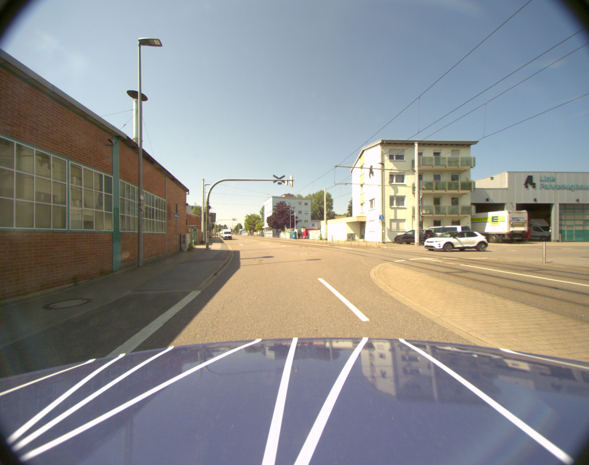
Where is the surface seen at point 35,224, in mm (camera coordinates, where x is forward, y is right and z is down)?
(5221, -6575, -266)

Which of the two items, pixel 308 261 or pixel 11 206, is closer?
pixel 11 206

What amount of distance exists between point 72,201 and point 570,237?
148ft

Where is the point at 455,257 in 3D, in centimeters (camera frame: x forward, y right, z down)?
(1256, 969, 135)

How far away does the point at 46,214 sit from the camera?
5.48 metres

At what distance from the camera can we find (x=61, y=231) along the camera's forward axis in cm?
562

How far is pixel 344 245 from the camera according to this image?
954 inches

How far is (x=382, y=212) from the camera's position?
23915 mm

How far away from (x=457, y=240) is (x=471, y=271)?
27.0 ft

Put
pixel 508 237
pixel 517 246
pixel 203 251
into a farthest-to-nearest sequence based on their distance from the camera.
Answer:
pixel 508 237, pixel 517 246, pixel 203 251

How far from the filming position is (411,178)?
2426cm

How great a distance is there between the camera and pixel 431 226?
80.0 ft

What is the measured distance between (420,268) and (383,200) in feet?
56.6

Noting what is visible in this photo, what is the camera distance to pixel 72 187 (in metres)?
6.27

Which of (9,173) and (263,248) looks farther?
(263,248)

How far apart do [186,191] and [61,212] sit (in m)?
11.8

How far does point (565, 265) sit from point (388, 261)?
277 inches

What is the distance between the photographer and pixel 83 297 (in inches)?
218

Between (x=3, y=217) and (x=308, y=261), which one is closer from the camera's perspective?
(x=3, y=217)

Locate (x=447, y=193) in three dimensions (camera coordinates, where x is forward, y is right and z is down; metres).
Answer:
(24.09, 17.72, -4.86)

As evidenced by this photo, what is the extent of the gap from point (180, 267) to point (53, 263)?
4.14 m

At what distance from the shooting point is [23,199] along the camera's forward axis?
505cm

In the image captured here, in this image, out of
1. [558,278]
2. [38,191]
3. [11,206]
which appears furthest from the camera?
[558,278]
